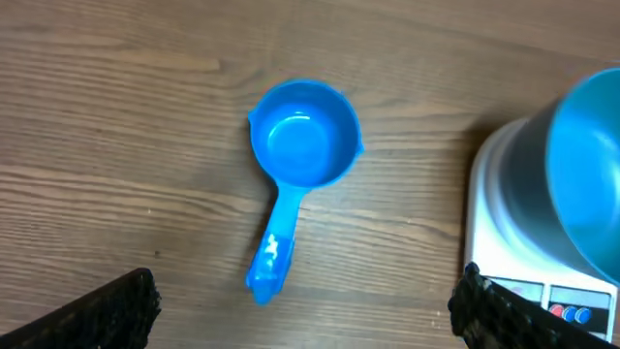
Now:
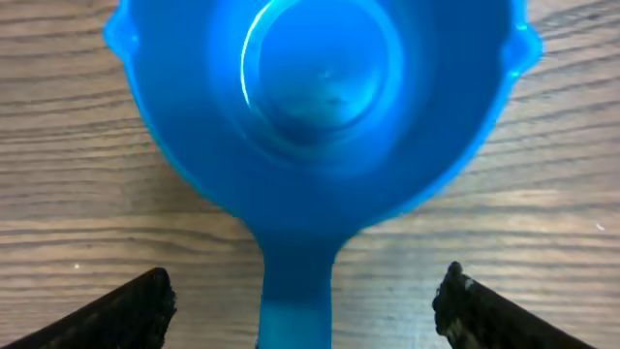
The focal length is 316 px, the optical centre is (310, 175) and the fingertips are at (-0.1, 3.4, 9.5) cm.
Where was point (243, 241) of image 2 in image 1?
[247, 212]
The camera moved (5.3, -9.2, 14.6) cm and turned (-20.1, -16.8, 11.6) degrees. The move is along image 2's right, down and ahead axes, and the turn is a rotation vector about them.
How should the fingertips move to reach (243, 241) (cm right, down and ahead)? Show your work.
In image 1: (247, 212)
Lens distortion: small
Without the rotation = (247, 212) rotated by (20.1, 16.8, -11.6) degrees = (338, 102)
Shift in y = 102 - 241 = -139 px
Pixels from centre = 102 - 175 = -73 px
Depth = (focal length * move down - pixels from centre * move ahead) / shift = (316 * (-9.2) - (-73) * 14.6) / (-139) = (-2907.2 - (-1065.8)) / (-139) = -1841.4 / (-139) = 13.2 cm
Right of the camera = (x - centre x) * depth / focal length = (243 - 310) * 13.2 / 316 = -2.8 cm
Down from the camera = (y - centre y) * depth / focal length = (241 - 175) * 13.2 / 316 = 2.8 cm
From the fingertips = (right, down, depth) - fingertips = (-2.8, 2.8, 13.2) - (-0.1, 3.4, 9.5) = (-2.7, -0.6, 3.7) cm
Between the fingers? no
